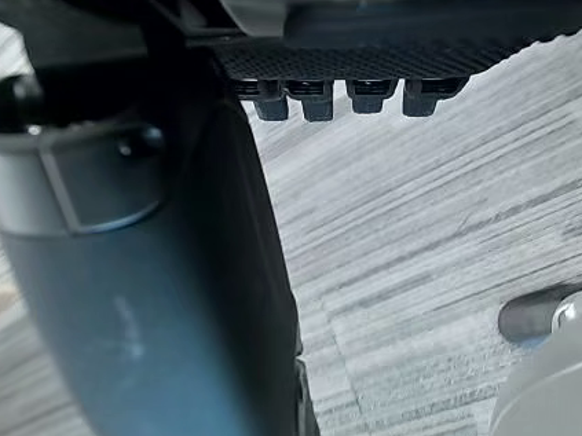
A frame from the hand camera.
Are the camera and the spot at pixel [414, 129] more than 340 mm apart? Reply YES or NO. YES
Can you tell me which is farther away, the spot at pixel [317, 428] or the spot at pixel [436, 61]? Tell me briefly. Looks like the spot at pixel [317, 428].
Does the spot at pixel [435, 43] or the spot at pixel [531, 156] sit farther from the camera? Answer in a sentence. It's the spot at pixel [531, 156].
